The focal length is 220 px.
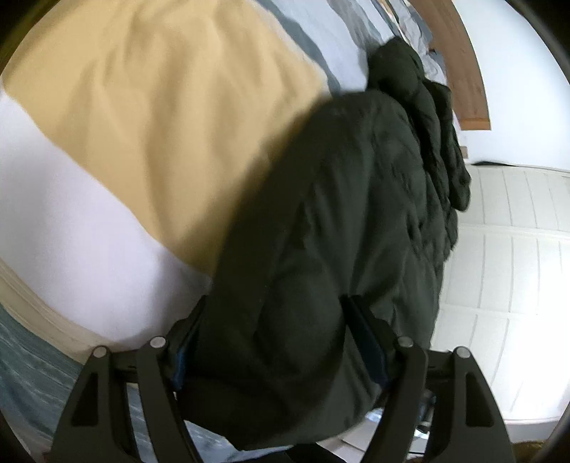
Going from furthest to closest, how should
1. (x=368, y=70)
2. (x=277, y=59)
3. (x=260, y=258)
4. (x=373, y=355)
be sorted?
(x=368, y=70) > (x=277, y=59) > (x=260, y=258) > (x=373, y=355)

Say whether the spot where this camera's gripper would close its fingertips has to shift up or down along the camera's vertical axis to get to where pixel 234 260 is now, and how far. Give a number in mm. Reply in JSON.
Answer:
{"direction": "up", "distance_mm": 26}

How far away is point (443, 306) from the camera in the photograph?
4.315 ft

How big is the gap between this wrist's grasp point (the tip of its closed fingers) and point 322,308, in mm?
40

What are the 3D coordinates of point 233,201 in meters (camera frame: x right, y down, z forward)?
(-0.025, -0.020, 0.108)

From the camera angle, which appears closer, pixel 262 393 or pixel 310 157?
pixel 262 393

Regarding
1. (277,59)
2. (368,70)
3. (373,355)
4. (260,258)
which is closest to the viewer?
(373,355)

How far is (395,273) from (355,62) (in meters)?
0.25

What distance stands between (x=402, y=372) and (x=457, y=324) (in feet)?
6.01

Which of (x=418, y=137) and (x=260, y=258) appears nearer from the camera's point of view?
(x=260, y=258)

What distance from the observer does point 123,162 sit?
0.07 metres

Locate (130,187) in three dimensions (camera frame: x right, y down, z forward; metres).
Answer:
(-0.063, -0.022, 0.074)

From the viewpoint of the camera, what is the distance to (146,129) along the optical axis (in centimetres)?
7.3

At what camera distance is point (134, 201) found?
76mm

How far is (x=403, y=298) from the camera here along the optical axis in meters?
0.14

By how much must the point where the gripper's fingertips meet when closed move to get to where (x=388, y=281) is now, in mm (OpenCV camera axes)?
(71, -7, 1)

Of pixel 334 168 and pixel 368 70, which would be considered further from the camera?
pixel 368 70

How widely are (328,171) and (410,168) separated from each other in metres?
0.11

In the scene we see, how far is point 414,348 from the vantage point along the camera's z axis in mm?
64

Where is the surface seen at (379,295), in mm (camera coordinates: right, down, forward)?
(62, 36, 127)

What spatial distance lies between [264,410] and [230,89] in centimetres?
15.5

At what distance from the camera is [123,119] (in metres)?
0.07

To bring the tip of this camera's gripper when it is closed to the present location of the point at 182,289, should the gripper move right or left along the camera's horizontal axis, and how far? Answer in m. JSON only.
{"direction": "left", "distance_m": 0.047}

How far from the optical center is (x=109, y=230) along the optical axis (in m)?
0.07

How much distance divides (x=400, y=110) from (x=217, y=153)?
7.56 inches

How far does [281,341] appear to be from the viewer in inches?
3.26

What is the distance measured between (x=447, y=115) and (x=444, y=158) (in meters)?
0.08
